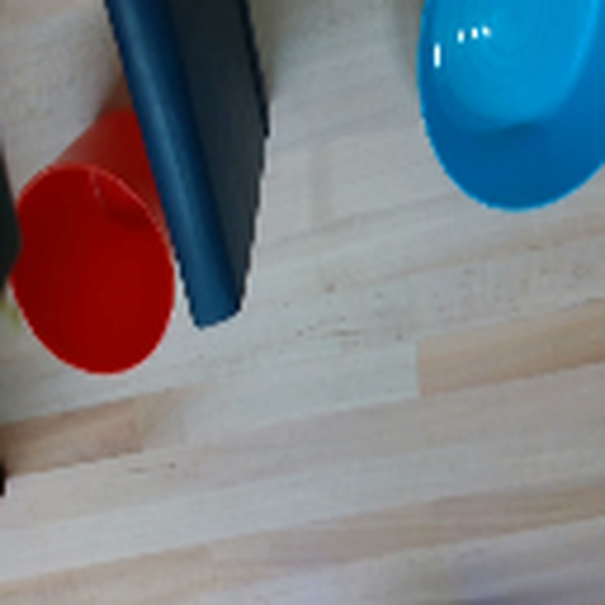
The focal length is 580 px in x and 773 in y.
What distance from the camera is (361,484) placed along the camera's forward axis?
416 mm

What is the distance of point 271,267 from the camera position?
0.359m

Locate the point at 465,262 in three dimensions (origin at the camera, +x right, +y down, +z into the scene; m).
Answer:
(0.099, -0.018, 0.357)

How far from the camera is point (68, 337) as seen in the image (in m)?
0.289

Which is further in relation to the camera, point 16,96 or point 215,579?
point 215,579

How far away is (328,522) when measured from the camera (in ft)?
1.405

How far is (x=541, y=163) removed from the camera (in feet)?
1.079

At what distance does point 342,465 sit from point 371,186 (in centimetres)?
15.3

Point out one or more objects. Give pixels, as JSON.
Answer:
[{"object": "red cup", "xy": [96, 267]}]

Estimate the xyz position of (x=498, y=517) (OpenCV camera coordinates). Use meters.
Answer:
(0.142, 0.118, 0.427)

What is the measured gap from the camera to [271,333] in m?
0.374

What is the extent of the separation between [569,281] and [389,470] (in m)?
0.150

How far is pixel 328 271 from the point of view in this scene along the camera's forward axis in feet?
1.184

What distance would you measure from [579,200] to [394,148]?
112 millimetres

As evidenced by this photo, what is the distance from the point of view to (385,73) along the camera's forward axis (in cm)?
32.0

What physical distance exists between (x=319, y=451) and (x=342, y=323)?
0.251ft
